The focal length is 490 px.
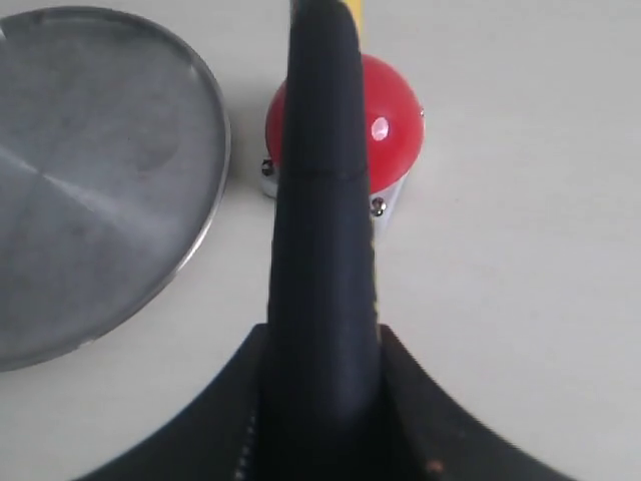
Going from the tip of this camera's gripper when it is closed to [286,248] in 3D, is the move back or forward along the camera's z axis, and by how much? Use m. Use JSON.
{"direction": "back", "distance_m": 0.031}

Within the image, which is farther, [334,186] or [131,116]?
[131,116]

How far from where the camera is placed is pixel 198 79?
1.110 feet

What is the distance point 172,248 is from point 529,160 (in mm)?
230

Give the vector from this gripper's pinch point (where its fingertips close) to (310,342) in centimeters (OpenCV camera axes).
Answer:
(-0.1, -1.2, -4.0)

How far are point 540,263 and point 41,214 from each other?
30.9 cm

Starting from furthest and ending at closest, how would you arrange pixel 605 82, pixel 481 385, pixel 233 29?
pixel 233 29 > pixel 605 82 > pixel 481 385

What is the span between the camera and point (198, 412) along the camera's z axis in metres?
0.073

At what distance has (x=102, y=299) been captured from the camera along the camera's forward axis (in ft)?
0.957

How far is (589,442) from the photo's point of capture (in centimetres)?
25.1

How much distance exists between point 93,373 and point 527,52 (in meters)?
0.349

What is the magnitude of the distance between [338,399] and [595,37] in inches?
14.72

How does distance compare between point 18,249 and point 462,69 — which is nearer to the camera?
point 18,249

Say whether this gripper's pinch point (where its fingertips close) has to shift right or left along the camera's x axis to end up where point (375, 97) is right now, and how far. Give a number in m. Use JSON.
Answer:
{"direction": "right", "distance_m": 0.030}

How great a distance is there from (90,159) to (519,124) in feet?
0.940

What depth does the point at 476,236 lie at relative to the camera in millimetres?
297

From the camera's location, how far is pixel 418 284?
0.944 feet

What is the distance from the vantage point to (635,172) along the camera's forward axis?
31.0cm

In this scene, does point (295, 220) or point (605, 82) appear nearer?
point (295, 220)

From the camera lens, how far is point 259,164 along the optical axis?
0.327 metres

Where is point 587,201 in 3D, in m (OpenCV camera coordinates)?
(0.163, -0.011, 0.304)

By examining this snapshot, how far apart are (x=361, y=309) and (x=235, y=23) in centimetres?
34.9

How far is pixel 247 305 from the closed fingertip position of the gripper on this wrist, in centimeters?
17.4

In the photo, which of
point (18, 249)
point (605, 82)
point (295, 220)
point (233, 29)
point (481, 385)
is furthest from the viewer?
point (233, 29)

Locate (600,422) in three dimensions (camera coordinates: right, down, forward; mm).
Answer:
(144, 103, 255)

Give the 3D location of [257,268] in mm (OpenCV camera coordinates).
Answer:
(-37, 29, 298)

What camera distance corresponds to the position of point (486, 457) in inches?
2.48
